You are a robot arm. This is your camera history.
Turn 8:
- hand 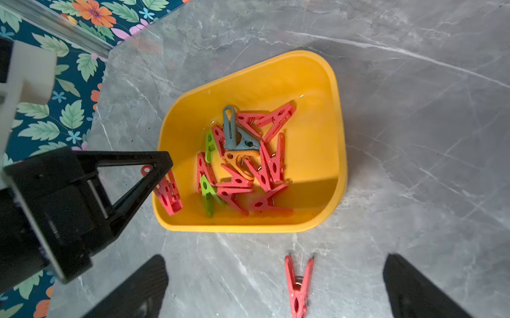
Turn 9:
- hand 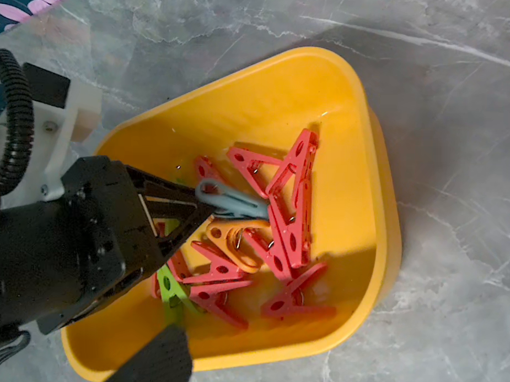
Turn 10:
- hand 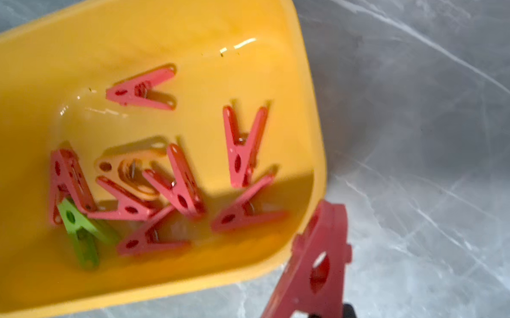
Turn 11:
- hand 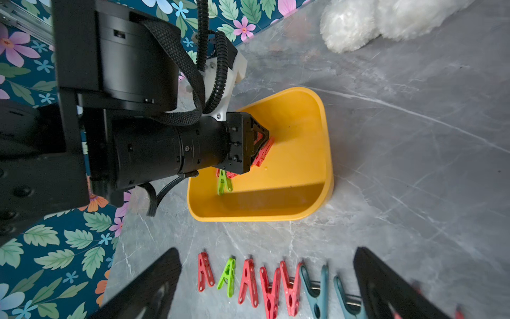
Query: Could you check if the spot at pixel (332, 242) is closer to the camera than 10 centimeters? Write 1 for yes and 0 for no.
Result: 0
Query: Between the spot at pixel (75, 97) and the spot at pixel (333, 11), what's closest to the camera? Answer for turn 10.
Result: the spot at pixel (333, 11)
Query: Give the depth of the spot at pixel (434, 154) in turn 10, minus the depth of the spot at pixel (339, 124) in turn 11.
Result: -9.4 centimeters
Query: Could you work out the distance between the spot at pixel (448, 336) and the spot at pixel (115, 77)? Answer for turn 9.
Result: 42.6 centimeters
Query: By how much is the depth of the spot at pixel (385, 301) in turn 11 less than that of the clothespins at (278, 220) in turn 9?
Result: 21.2 centimeters
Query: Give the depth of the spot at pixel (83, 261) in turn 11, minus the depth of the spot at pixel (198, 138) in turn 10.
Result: 28.8 centimeters
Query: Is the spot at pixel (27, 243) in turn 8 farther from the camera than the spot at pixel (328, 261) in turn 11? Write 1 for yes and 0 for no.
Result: 0
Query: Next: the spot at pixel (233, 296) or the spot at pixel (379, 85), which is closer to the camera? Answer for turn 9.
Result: the spot at pixel (379, 85)
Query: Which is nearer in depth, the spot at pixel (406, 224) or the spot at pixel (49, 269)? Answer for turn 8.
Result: the spot at pixel (49, 269)
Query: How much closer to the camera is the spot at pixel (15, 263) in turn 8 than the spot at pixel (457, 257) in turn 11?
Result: 5.0 centimeters
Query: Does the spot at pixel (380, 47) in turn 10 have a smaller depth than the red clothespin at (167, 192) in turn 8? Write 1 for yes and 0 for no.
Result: 1
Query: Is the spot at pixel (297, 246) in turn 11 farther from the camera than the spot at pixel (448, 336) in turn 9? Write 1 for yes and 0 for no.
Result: 1
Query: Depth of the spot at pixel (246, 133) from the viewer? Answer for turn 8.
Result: 29.0 centimeters
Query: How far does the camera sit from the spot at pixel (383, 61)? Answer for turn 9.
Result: 25.9 centimeters
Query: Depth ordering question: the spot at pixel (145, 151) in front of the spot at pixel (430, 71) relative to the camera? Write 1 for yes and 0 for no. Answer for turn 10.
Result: 0
